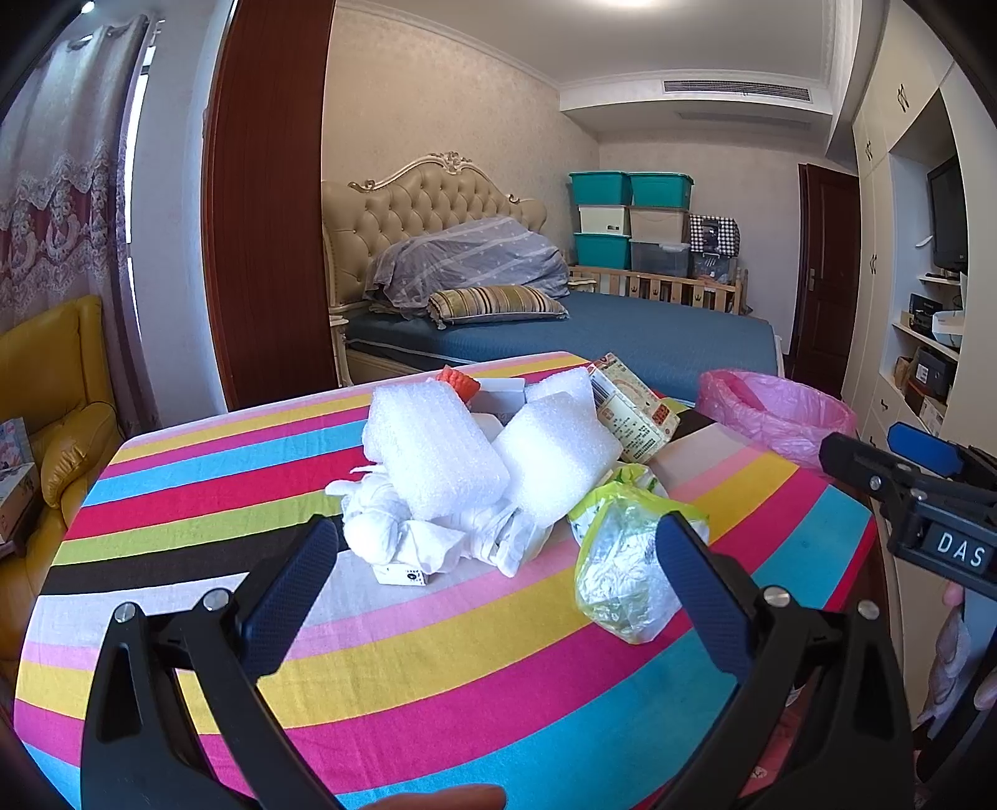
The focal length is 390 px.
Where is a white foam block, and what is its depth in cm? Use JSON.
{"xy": [555, 448], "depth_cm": 21.9}
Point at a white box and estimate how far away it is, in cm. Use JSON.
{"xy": [597, 217], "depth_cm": 331.2}
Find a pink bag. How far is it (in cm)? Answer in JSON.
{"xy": [773, 423], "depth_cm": 37.0}
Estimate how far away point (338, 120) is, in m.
1.61
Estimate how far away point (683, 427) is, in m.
0.43
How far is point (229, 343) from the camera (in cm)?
64.0
